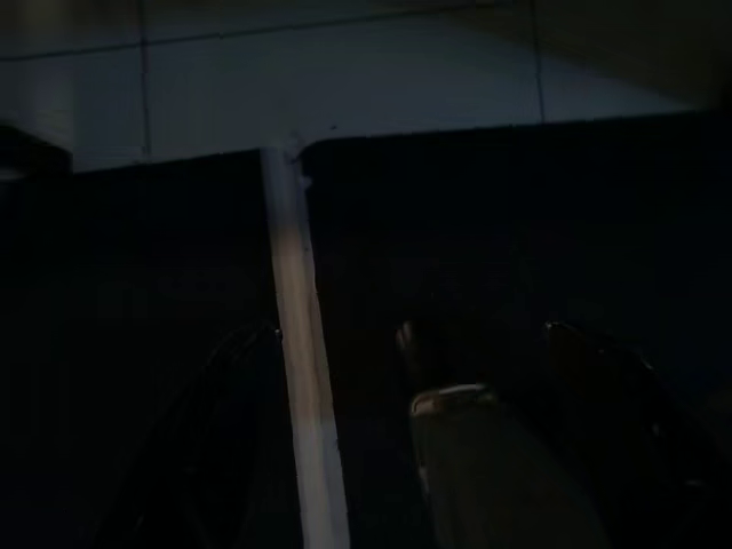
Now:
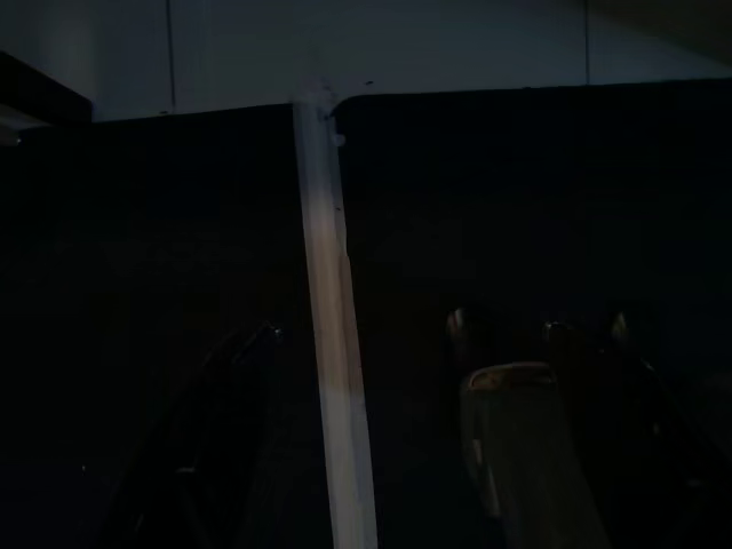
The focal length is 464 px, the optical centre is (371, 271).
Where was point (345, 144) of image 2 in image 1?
[312, 186]
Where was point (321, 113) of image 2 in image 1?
[288, 157]
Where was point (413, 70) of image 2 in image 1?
[375, 114]
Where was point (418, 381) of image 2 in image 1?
[389, 416]
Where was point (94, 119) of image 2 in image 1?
[74, 170]
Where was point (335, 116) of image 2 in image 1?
[301, 159]
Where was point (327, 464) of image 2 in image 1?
[302, 504]
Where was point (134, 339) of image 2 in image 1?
[109, 381]
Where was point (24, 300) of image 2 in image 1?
[2, 345]
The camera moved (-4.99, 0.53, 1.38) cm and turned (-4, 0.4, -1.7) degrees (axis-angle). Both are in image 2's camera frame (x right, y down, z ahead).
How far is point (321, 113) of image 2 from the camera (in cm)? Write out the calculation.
Match in image 1: (288, 157)
Lens distortion: small
With the camera's turn undone = (288, 157) rotated by (4, -0.4, 1.7) degrees = (287, 119)
Disparity in x = 287 - 321 = -34 px
Pixels from centre = 287 - 371 = -84 px
Depth = (focal length * move right - pixels from centre * move ahead) / disparity = (464 * (-4.99) - (-84) * 1.38) / (-34) = (-2315.36 - (-115.92)) / (-34) = -2199.44 / (-34) = 64.7 cm
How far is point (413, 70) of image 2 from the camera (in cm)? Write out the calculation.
Match in image 1: (375, 114)
Lens distortion: small
With the camera's turn undone = (375, 114) rotated by (4, -0.4, 1.7) degrees = (377, 77)
Disparity in x = 377 - 413 = -36 px
Pixels from centre = 377 - 371 = 6 px
Depth = (focal length * move right - pixels from centre * move ahead) / disparity = (464 * (-4.99) - 6 * 1.38) / (-36) = (-2315.36 - 8.28) / (-36) = -2323.64 / (-36) = 64.5 cm
